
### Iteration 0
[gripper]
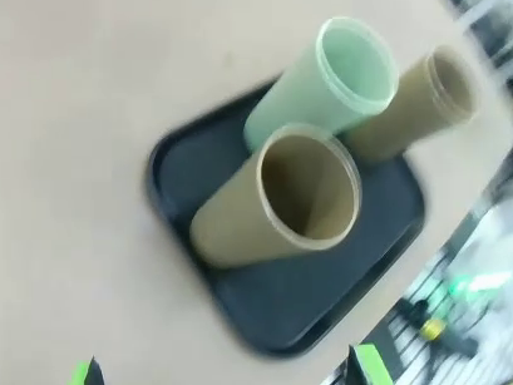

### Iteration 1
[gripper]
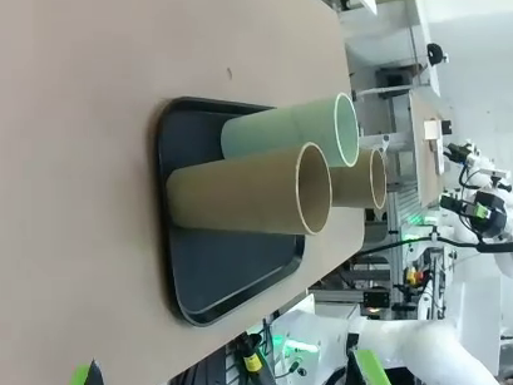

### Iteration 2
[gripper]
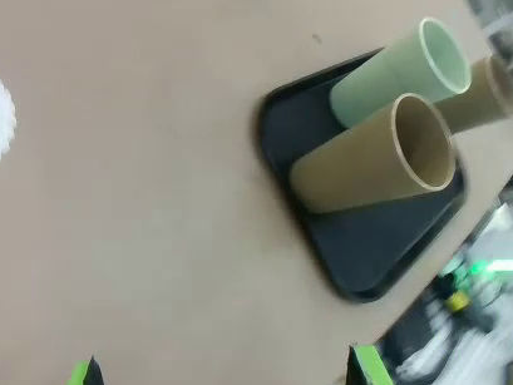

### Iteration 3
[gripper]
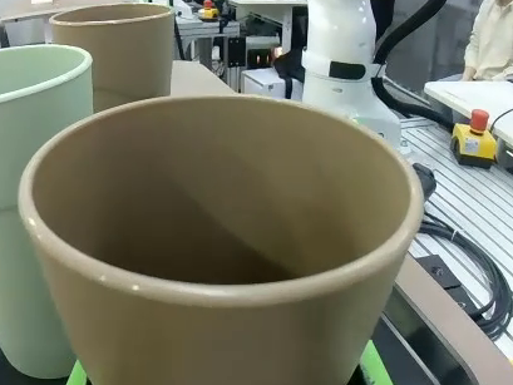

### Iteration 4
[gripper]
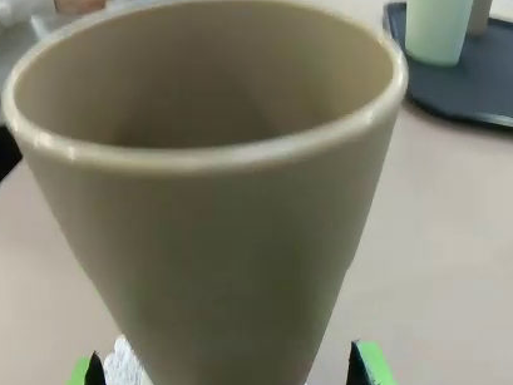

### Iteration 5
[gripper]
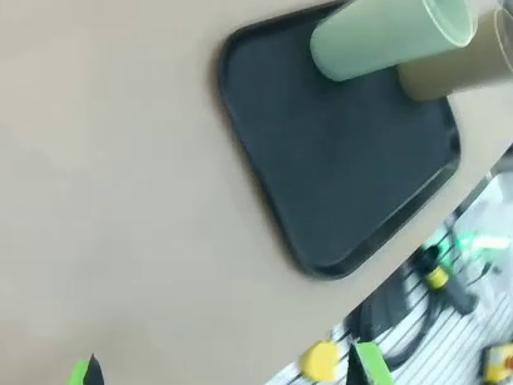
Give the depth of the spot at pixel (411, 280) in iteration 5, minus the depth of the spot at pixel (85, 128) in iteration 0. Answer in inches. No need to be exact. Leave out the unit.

13

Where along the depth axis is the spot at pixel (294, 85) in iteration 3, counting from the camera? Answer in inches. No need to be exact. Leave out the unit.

82

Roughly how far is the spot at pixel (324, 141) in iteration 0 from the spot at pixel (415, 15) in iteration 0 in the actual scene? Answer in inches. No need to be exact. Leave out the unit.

22

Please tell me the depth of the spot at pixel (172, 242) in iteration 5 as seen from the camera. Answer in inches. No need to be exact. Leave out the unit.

14

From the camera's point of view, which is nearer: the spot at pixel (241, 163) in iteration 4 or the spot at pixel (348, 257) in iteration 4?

spot at pixel (241, 163) in iteration 4

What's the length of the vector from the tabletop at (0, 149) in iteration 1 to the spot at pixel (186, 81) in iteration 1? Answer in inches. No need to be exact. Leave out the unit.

10

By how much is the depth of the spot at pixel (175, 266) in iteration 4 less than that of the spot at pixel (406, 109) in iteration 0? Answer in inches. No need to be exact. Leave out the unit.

16

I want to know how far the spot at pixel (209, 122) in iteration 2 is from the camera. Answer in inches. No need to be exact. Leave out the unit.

18

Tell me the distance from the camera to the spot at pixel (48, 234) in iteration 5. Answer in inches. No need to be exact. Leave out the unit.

12

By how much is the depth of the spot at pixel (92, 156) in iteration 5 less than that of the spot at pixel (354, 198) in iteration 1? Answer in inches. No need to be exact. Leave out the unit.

11

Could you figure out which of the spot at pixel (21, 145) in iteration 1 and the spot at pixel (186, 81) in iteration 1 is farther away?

spot at pixel (186, 81) in iteration 1

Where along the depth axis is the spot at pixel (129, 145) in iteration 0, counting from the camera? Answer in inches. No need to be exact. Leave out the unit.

17

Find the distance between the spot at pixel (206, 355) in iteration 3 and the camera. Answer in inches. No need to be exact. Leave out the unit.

3

